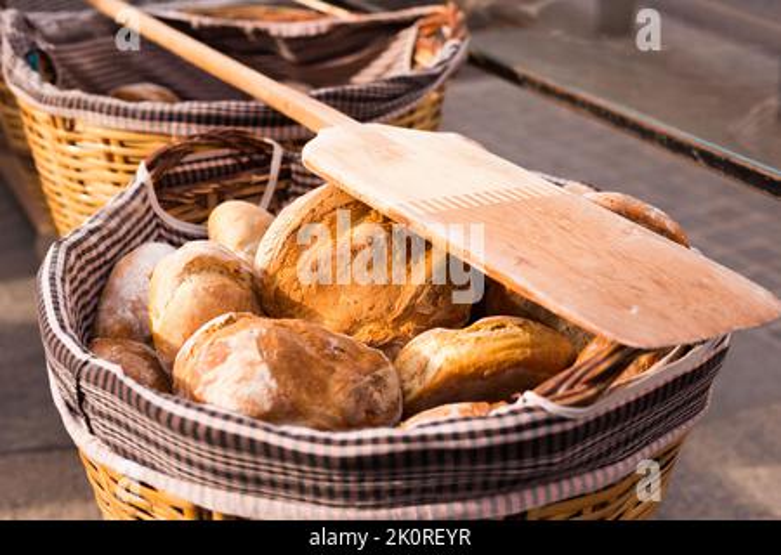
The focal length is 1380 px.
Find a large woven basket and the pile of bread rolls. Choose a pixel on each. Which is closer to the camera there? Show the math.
Large woven basket: at (341, 470), depth: about 109.0 cm
Pile of bread rolls: at (330, 326), depth: about 136.0 cm
Compare the depths: 109.0 < 136.0
Answer: large woven basket
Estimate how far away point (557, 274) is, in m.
1.17
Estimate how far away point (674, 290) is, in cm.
117.3
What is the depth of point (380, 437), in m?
1.09
